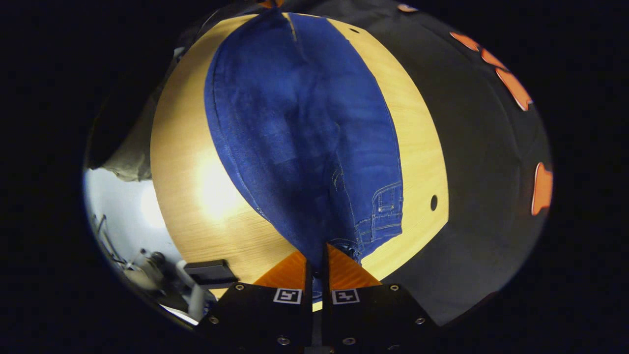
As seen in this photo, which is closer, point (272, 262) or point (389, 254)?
point (272, 262)

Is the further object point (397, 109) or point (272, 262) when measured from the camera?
point (397, 109)

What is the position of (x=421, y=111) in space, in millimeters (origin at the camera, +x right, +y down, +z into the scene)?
(329, -242, 361)

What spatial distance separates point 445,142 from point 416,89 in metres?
0.224

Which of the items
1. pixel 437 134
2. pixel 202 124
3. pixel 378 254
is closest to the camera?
pixel 202 124

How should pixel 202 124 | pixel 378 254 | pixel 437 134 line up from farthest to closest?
1. pixel 437 134
2. pixel 378 254
3. pixel 202 124

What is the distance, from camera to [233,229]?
18.3 cm

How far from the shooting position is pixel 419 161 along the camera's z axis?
0.338 meters

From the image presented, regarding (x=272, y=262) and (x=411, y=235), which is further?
(x=411, y=235)

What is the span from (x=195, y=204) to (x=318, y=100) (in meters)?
0.234

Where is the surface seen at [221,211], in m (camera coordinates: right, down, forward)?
(-0.123, 0.045, 0.178)

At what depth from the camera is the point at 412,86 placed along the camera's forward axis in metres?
0.356

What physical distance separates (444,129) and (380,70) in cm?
28.2

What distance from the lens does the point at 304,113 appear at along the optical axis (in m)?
0.188

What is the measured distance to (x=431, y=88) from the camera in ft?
1.008

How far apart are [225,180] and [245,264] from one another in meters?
0.141

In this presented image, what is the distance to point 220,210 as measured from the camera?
177 millimetres

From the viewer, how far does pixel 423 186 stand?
0.348m

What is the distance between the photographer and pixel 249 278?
18.4cm

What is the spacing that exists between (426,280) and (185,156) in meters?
0.770

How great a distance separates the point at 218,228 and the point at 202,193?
0.058 metres

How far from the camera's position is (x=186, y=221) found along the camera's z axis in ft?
0.515

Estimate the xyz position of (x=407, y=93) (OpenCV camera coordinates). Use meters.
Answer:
(0.276, -0.297, 0.342)
